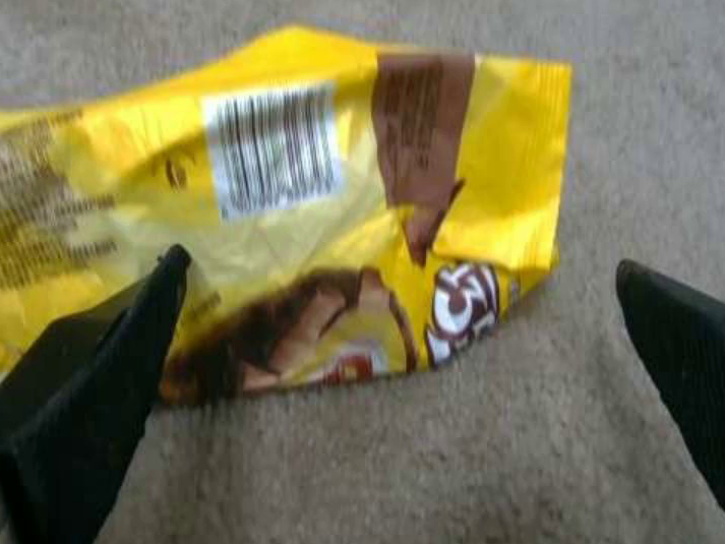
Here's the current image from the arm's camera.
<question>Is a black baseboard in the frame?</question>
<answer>Nope</answer>
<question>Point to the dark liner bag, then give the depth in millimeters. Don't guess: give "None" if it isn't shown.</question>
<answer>None</answer>
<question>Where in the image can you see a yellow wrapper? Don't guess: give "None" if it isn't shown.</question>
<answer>(262, 212)</answer>
